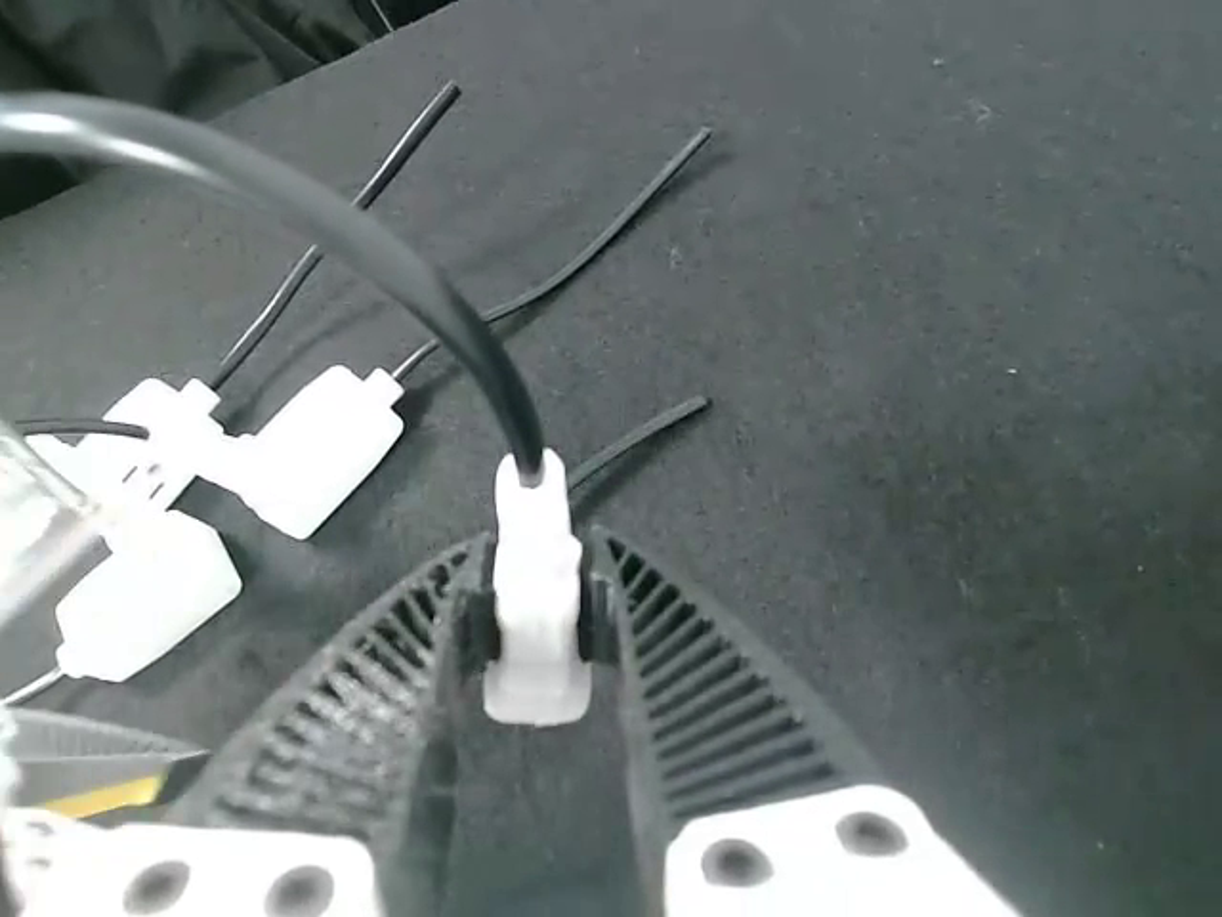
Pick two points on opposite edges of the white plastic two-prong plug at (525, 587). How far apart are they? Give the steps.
Real size: about 1.2 cm
Endpoints: (493, 587), (579, 587)
Size in pixels = 579 - 493 = 86 px
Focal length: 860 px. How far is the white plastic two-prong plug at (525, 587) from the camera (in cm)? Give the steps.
Distance from the camera = focal length * real size / size in pixels = 860 * 1.2 / 86 = 12.0 cm
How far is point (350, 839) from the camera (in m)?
0.077
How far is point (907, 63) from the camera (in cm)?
27.0
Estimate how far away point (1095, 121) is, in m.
0.240
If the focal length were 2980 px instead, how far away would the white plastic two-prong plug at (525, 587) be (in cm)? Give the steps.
Distance from the camera = focal length * real size / size in pixels = 2980 * 1.2 / 86 = 41.6 cm
